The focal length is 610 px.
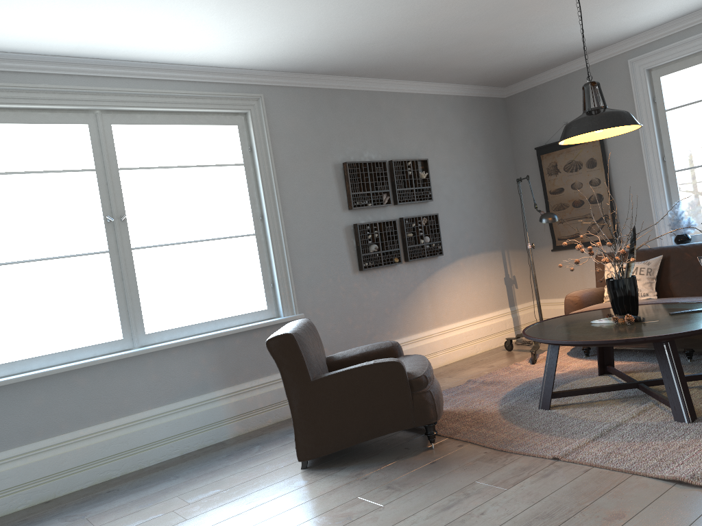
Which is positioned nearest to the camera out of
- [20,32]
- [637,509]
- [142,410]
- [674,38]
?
[637,509]

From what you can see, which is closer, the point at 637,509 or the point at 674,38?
the point at 637,509

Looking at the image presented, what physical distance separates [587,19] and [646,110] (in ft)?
4.04

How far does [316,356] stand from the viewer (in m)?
3.70

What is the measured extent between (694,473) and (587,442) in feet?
2.10

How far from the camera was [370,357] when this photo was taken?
159 inches

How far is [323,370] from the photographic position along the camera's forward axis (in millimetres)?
3770

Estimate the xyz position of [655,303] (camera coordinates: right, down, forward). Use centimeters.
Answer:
(216, 31, 431)

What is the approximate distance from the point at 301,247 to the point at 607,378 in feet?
8.23

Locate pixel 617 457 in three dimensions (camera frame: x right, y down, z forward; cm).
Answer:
(127, 95, 289)

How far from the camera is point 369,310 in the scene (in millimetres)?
5357

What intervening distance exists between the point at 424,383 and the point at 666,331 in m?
1.34

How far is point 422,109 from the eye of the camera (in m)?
6.01

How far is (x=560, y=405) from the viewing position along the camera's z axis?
3882 mm

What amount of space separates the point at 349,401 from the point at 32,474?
197cm

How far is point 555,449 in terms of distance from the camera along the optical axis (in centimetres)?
313

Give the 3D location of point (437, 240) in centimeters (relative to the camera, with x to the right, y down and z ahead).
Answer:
(84, -18, 586)

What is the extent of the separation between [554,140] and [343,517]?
4.90 meters

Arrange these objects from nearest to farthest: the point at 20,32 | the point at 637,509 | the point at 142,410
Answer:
the point at 637,509
the point at 20,32
the point at 142,410

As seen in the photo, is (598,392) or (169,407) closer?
(598,392)

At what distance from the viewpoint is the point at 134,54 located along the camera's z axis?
13.4ft

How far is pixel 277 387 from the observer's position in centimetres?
469

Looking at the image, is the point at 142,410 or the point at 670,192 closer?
the point at 142,410
